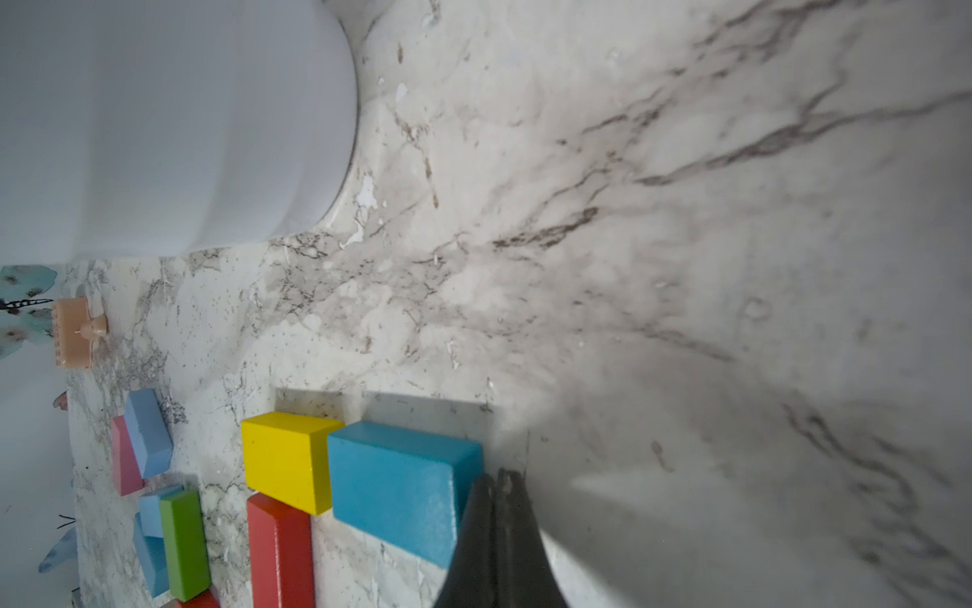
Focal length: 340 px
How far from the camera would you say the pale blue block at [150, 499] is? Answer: 255 mm
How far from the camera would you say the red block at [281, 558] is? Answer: 148 mm
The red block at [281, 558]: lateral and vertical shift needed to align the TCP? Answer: 91 mm left and 72 mm down
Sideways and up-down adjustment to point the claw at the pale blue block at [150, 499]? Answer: 255 mm left and 149 mm down
